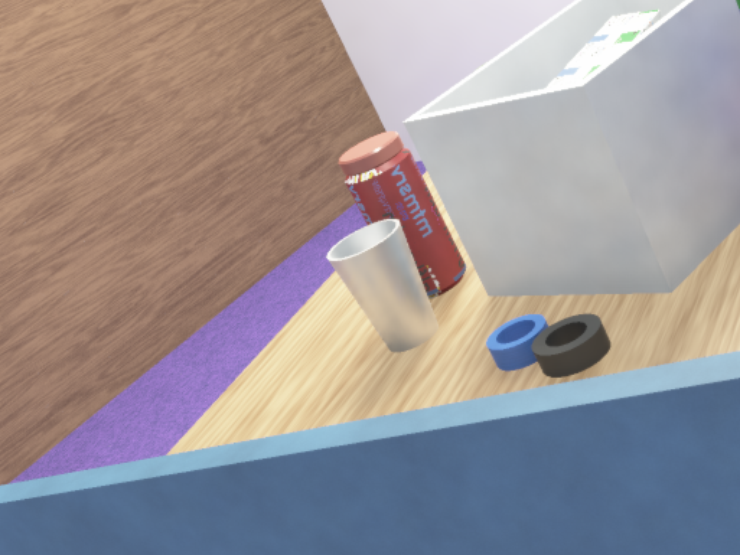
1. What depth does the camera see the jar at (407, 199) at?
104.4cm
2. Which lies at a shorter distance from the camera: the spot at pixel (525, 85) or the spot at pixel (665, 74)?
the spot at pixel (665, 74)
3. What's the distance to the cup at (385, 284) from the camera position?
97.0cm
